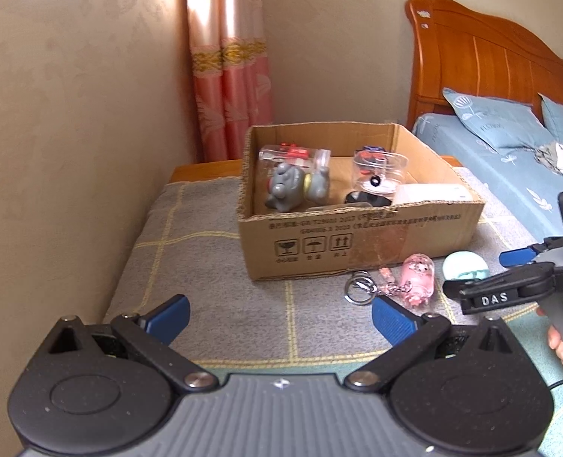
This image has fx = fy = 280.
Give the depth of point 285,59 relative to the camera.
112.8 centimeters
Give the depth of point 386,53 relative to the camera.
110.5 centimeters
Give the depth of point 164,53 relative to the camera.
44.7 centimeters
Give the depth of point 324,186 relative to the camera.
30.3 centimeters
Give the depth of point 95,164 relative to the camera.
26.0 centimeters
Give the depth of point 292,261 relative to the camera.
25.6 centimeters
